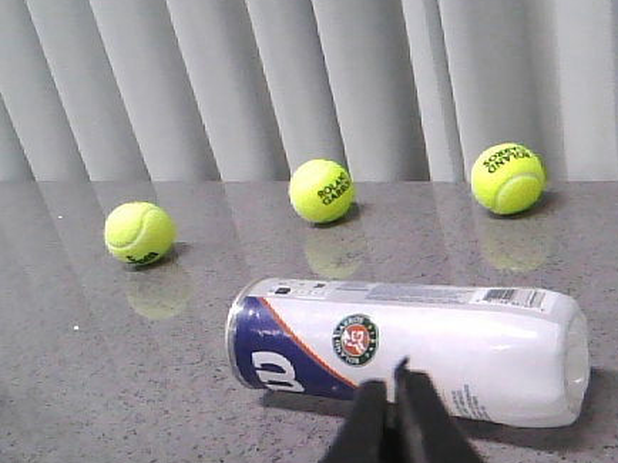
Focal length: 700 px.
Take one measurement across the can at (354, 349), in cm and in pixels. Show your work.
True span ≈ 21.4 cm
Edges: (226, 345), (589, 359)
Span in the image = sqrt((589 - 226)^2 + (359 - 345)^2) = 363 px
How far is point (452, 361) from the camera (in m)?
0.362
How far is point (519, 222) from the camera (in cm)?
64.3
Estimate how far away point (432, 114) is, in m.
0.767
